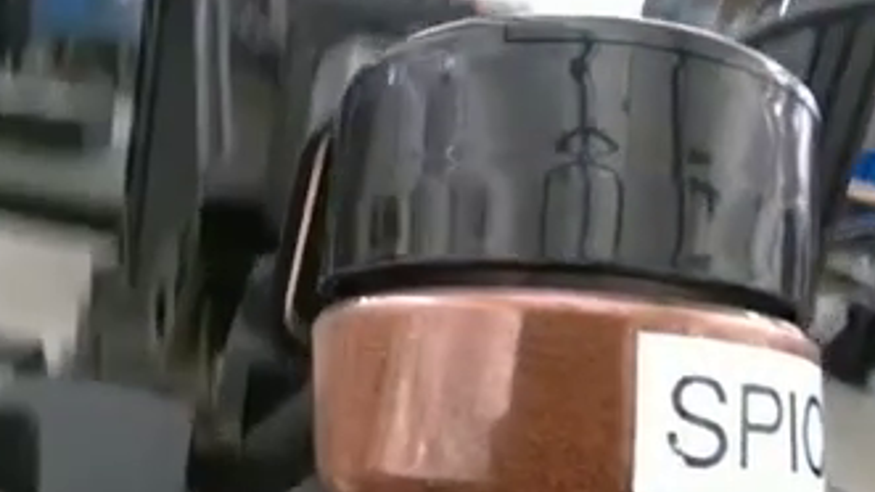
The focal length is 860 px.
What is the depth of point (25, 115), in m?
0.83
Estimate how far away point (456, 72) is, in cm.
6.9
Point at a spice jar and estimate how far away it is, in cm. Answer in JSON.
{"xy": [567, 440], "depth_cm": 6.0}
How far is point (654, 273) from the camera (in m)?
0.06
